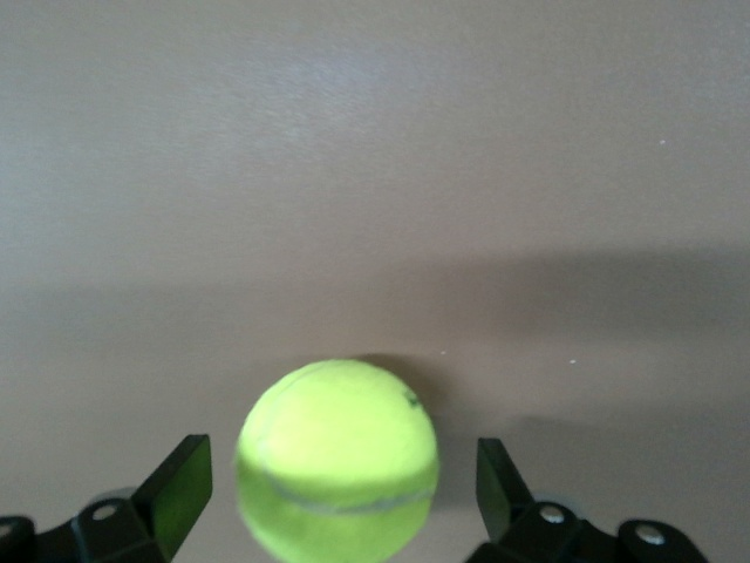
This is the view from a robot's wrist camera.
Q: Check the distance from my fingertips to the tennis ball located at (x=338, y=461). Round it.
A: About 3 cm.
